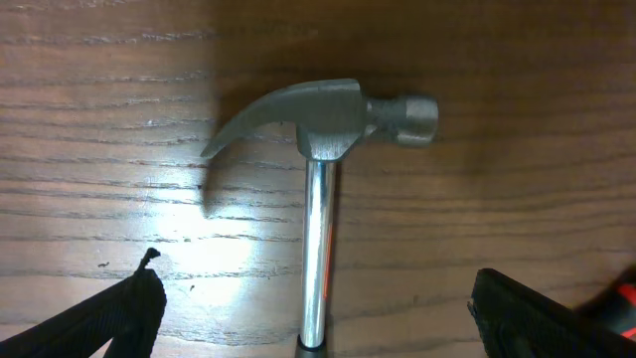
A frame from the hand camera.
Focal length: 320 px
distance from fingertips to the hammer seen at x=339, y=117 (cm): 5
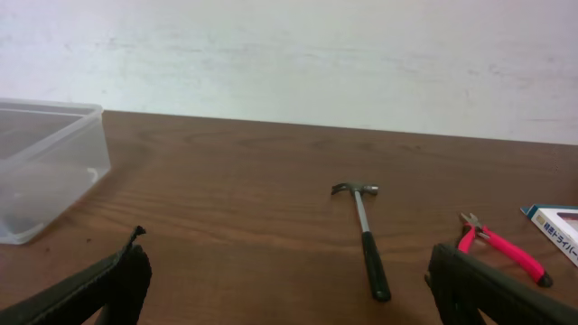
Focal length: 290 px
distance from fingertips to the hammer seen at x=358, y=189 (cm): 33
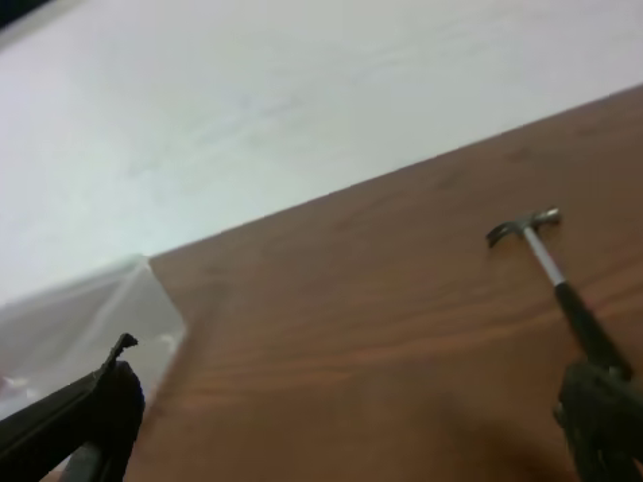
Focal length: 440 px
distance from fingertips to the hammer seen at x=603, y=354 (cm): 22
